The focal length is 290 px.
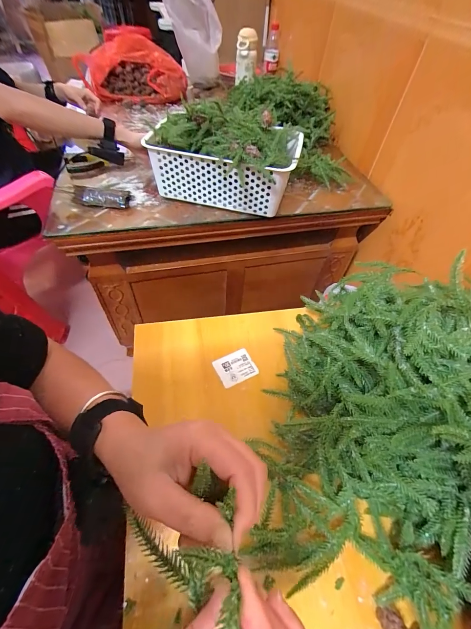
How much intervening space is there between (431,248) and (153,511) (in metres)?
0.723

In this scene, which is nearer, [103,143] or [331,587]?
[331,587]

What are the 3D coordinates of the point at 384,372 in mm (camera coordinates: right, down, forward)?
(168, 66, 321)

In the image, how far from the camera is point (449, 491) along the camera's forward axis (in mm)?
290

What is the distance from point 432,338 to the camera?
29.8cm

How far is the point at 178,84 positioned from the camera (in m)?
1.098

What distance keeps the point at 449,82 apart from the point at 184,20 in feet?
2.927

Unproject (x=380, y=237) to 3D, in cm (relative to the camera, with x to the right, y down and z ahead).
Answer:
(42.2, -22.3, 83.1)

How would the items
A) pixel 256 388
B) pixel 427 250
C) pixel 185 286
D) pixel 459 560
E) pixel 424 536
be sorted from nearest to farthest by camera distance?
pixel 459 560 < pixel 424 536 < pixel 256 388 < pixel 427 250 < pixel 185 286

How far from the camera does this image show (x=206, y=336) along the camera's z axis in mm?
476

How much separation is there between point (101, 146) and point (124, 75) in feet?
2.293

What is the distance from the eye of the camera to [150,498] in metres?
0.170

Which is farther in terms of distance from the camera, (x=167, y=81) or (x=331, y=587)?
(x=167, y=81)

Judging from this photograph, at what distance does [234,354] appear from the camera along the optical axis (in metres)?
0.457

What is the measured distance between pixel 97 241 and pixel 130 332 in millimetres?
349

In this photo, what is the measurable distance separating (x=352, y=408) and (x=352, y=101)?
1.007 metres

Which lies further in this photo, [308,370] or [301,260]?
[301,260]

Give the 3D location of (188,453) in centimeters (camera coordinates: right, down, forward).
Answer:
(-2.9, 8.7, 17.8)

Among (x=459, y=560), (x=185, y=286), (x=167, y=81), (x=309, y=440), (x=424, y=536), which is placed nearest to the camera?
(x=459, y=560)

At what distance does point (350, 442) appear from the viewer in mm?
319

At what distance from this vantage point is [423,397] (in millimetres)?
289

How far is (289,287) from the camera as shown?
2.927ft

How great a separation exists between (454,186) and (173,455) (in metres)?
0.726
